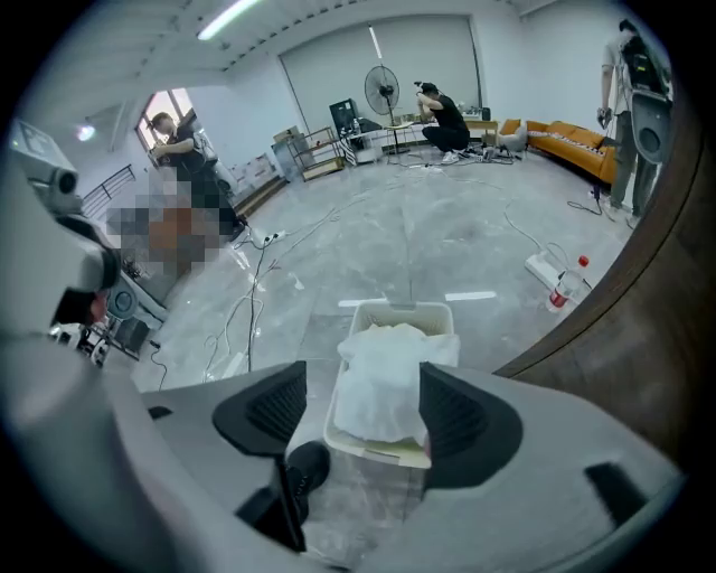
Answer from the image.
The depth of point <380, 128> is 188 cm.
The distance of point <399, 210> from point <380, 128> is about 187 cm.
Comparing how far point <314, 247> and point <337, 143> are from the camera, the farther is point <337, 143>.
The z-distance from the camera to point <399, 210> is 107 cm.
